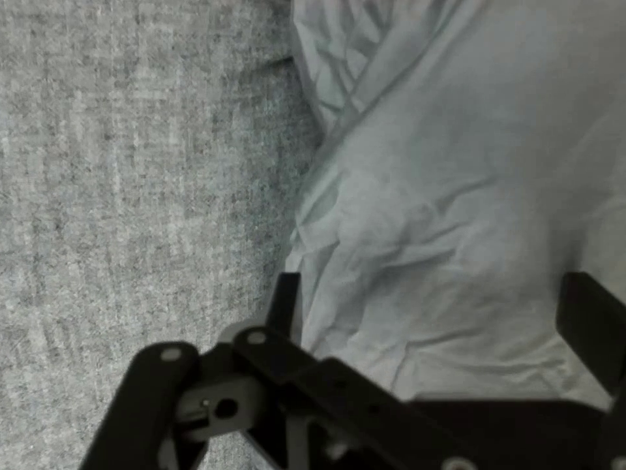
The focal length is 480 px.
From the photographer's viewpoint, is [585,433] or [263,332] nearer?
[585,433]

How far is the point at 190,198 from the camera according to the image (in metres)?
0.205

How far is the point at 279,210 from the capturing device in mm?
230

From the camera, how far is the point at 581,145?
14.0 cm

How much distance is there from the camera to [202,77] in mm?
192

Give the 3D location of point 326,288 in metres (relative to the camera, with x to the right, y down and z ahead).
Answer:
(0.006, 0.022, 0.195)

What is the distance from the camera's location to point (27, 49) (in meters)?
0.163

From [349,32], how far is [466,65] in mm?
47

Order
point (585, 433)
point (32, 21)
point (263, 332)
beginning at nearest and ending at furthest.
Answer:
point (585, 433), point (263, 332), point (32, 21)

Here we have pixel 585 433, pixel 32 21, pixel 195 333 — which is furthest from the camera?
pixel 195 333

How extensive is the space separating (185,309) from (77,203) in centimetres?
6.4

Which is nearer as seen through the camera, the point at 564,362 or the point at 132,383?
the point at 132,383

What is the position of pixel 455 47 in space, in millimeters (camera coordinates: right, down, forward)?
(42, -55, 139)

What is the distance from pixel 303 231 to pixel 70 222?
0.087 m

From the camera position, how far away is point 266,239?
0.230 m

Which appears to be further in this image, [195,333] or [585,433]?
[195,333]

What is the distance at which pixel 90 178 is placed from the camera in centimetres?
18.5

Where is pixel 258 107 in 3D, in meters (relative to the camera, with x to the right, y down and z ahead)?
(-0.023, -0.055, 0.210)

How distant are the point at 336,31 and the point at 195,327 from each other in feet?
0.465

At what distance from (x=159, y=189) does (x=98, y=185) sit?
0.022m

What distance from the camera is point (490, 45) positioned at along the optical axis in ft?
0.446

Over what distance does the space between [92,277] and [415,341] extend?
0.130m

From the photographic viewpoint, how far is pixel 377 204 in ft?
0.556
